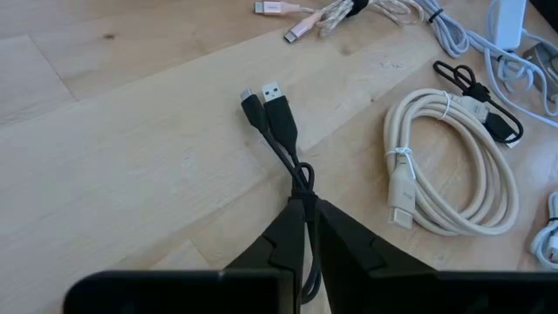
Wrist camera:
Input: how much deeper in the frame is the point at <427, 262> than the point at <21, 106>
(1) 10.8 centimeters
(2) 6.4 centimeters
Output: 2
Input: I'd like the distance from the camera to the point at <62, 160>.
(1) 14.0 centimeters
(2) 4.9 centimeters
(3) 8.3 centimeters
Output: 1
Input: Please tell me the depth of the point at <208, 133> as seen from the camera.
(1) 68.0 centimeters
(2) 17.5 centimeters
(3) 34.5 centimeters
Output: 2
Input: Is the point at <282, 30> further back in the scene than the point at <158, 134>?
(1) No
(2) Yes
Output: 2
